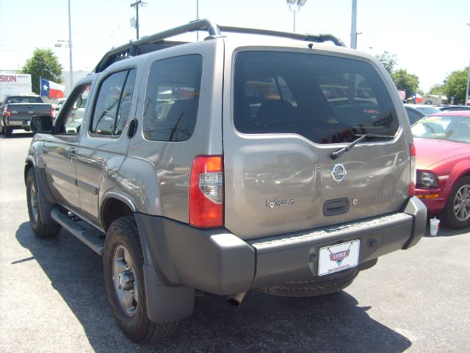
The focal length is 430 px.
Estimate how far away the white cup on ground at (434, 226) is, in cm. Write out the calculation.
Edge pixels: (434, 217), (434, 236)
Actual size ≈ 24.0 cm
Size in the image = 236 − 217 = 19 px
Depth = focal length × actual size / size in the image = 430 × 24.0 / 19 = 543.2 cm
